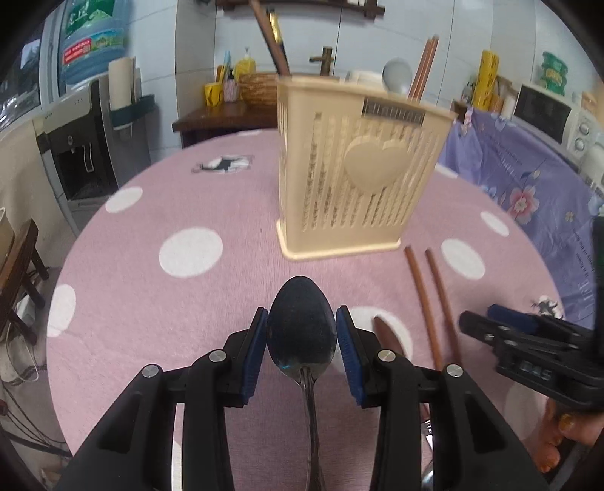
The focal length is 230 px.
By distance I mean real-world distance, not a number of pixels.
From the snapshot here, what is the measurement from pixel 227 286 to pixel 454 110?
4.634 ft

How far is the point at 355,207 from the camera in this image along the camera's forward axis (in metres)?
0.189

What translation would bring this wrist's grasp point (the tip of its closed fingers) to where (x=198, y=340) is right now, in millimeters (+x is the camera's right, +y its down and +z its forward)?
(-78, 31, 22)

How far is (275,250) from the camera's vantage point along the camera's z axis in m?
0.226

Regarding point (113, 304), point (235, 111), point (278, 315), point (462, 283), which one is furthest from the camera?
point (235, 111)

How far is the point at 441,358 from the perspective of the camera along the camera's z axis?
0.149 m

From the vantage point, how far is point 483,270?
9.07 inches

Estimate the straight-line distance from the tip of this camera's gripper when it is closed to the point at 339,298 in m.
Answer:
0.069

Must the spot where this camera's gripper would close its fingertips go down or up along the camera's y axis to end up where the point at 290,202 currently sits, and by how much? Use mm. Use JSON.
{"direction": "up", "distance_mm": 74}

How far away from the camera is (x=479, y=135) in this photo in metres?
0.732

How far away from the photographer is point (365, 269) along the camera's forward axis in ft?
0.715

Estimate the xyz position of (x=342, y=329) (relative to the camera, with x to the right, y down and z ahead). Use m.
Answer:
(0.018, 0.035, 0.103)

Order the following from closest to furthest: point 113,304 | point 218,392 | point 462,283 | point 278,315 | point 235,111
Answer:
point 218,392, point 278,315, point 113,304, point 462,283, point 235,111

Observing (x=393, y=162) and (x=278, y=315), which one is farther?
(x=393, y=162)

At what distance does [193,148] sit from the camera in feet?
1.346

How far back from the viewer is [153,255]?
0.206 metres

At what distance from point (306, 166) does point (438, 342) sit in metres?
0.178

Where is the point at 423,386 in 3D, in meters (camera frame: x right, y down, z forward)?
(0.041, 0.045, 0.061)

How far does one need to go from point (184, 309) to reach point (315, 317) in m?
0.121

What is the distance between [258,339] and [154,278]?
15.5 cm

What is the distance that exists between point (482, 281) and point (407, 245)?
0.359 ft

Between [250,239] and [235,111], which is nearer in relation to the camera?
[250,239]

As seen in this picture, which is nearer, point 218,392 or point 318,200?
point 218,392

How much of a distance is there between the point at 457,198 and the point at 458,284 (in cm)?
23.8

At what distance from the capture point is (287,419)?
0.121 metres

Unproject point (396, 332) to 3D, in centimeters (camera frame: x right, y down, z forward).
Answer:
(7.6, 6.5, 17.1)

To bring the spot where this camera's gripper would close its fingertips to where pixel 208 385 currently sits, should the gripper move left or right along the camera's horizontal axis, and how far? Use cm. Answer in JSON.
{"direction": "left", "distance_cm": 2.9}
